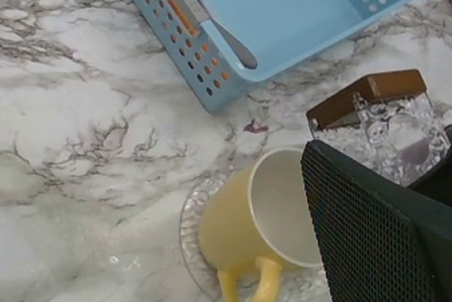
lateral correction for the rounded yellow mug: right 63 millimetres
